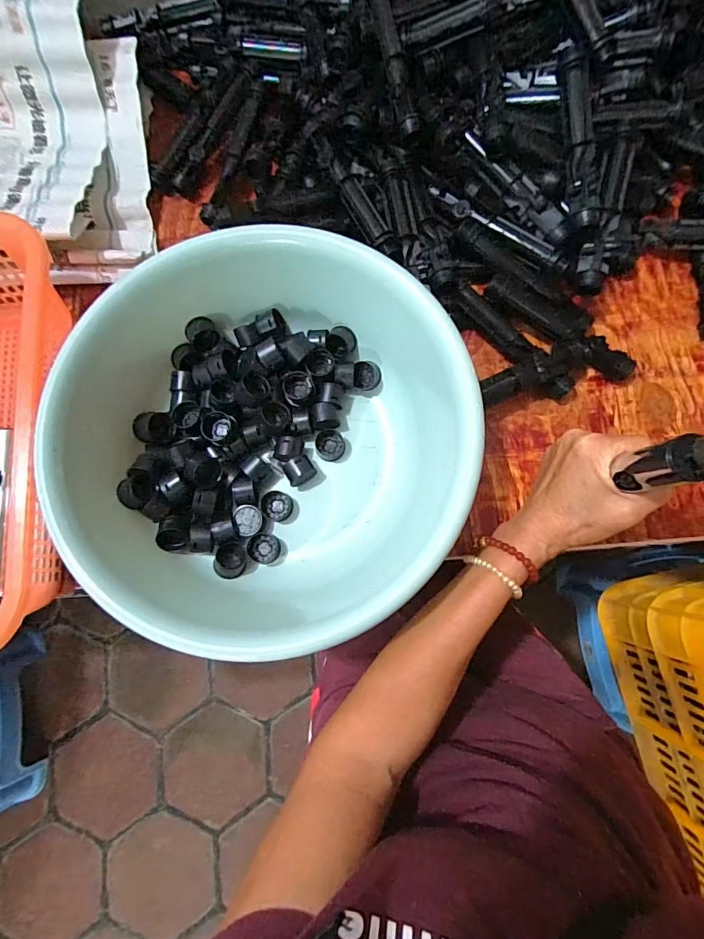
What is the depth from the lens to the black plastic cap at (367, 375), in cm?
39.5
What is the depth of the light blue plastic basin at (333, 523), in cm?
35.2
